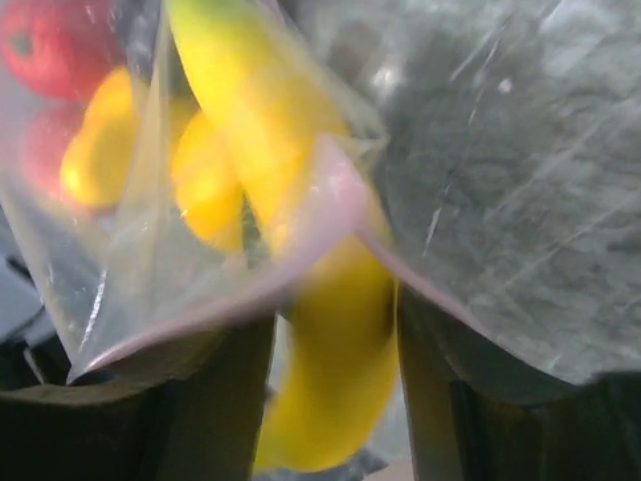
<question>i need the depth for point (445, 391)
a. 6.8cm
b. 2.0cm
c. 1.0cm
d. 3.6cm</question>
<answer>a.</answer>
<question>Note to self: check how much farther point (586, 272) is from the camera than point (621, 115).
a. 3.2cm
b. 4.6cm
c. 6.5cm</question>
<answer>a.</answer>
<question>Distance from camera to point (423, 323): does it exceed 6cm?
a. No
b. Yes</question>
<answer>b.</answer>
